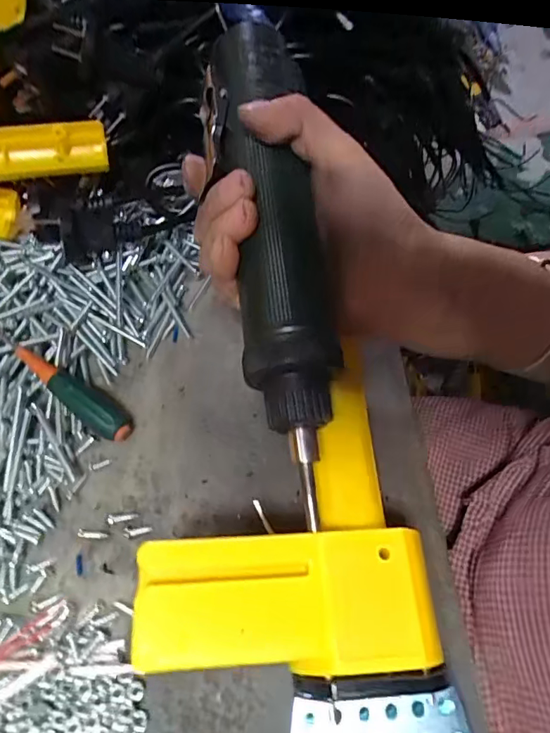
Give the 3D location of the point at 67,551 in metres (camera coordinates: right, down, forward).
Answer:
(-0.101, 0.090, 0.238)

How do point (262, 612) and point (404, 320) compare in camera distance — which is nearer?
point (262, 612)

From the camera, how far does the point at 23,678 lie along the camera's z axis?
0.21 m

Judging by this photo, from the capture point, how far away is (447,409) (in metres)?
0.47

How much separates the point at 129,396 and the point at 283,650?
6.53 inches

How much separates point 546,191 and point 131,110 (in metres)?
2.28

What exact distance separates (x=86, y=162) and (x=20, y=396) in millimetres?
143

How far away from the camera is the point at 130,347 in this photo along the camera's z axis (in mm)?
300

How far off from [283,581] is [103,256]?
22.1 cm

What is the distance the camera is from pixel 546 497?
34.6 centimetres

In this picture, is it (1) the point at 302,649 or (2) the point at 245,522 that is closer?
(1) the point at 302,649

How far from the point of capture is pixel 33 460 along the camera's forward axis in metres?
0.26

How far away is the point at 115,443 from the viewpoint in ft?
0.87

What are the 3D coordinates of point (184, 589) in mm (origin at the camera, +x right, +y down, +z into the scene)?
(-33, 81, 177)

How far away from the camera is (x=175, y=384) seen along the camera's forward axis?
11.36 inches

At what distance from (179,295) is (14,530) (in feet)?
0.53

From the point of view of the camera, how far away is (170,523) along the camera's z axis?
0.25 m

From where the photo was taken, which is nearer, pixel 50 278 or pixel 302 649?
pixel 302 649

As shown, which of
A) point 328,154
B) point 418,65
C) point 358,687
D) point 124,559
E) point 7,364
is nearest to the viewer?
point 358,687

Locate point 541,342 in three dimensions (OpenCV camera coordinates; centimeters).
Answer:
(14.7, -1.3, 27.0)

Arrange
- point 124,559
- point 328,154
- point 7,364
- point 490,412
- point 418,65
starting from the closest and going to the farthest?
point 328,154, point 124,559, point 7,364, point 418,65, point 490,412

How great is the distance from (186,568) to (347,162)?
7.12 inches

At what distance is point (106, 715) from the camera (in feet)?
0.66
